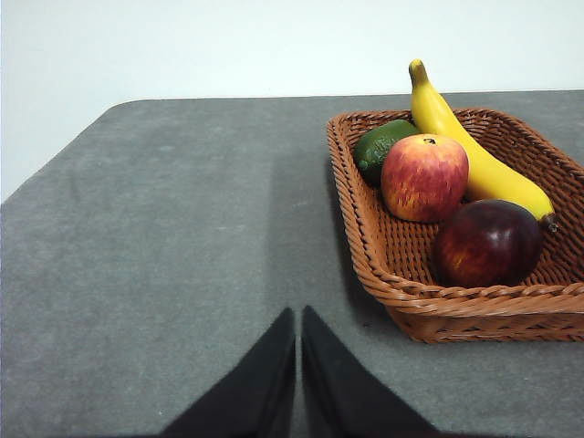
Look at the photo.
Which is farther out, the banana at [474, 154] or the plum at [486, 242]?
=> banana
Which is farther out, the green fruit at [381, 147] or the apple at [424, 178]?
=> green fruit
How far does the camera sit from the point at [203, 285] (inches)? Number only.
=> 12
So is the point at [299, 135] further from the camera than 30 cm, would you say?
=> Yes.
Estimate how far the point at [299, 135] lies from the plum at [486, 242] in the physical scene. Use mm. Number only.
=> 351
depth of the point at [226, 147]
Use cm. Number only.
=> 52
